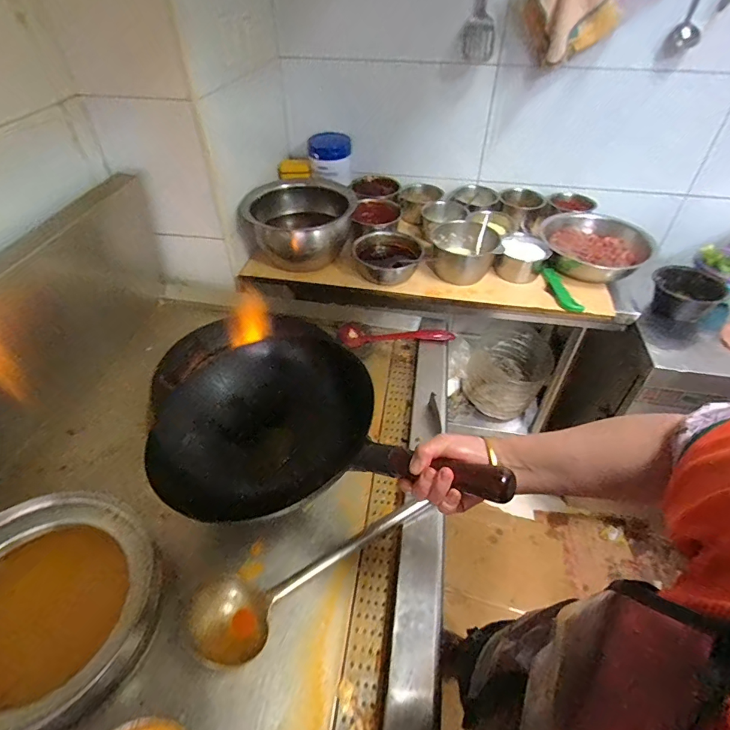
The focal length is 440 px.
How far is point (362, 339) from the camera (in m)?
1.03
